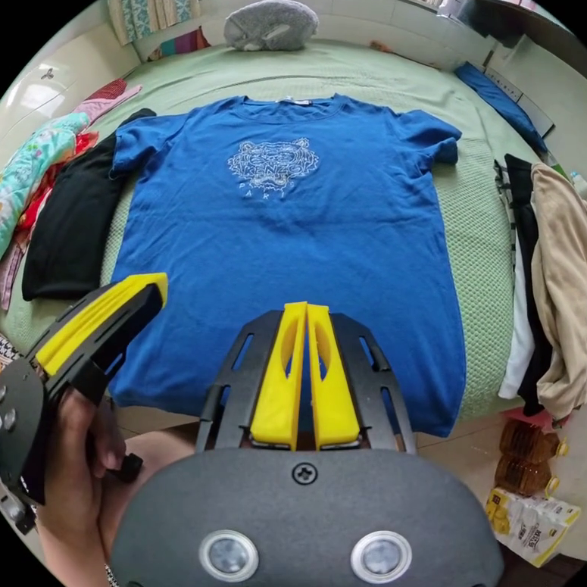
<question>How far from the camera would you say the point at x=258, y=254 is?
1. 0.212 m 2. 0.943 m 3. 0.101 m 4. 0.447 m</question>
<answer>1.</answer>
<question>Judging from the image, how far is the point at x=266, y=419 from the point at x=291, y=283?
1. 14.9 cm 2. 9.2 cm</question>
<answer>1.</answer>
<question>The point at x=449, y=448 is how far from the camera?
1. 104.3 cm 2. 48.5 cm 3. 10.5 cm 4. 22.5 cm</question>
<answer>2.</answer>
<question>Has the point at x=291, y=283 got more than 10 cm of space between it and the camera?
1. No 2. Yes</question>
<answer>2.</answer>
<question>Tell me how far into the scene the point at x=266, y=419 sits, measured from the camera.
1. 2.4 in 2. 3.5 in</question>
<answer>1.</answer>
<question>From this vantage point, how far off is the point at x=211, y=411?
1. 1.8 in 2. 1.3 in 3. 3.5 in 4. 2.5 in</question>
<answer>4.</answer>
